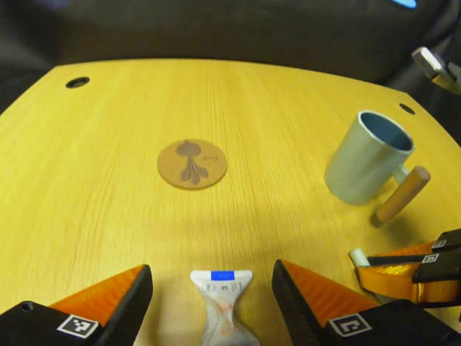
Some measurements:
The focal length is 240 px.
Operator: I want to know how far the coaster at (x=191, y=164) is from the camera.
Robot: Estimated at 27.7 cm.
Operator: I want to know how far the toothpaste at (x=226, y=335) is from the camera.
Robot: Estimated at 13.4 cm.
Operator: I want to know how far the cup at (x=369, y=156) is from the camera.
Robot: Estimated at 20.1 cm.
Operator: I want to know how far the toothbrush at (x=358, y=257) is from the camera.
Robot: Estimated at 19.1 cm.
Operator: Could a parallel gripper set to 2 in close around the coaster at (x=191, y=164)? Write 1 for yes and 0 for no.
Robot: 0
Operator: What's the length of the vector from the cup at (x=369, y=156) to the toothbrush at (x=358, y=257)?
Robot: About 11.4 cm, straight-line.
